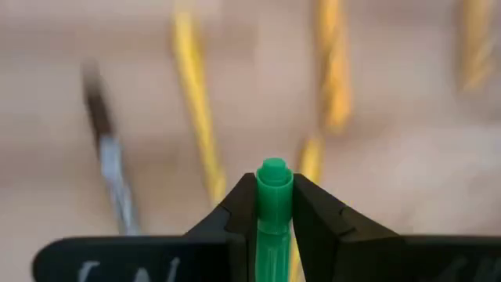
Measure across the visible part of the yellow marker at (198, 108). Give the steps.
True size ≈ 1.5 cm
Edge pixels: (189, 110), (208, 106)
Size in the image = sqrt((208 - 189)^2 + (110 - 106)^2) = 19 px
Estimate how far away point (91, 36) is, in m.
0.163
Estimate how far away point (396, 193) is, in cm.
25.3
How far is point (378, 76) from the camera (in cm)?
24.7
